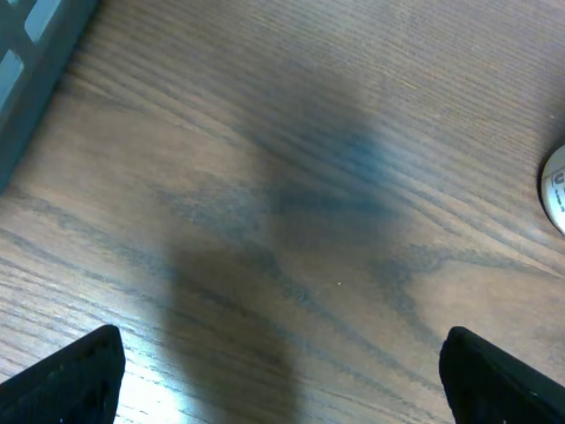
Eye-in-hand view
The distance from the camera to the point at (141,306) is 17.9 centimetres.
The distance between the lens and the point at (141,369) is 17.4 centimetres.
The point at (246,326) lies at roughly 18.5 centimetres from the camera.
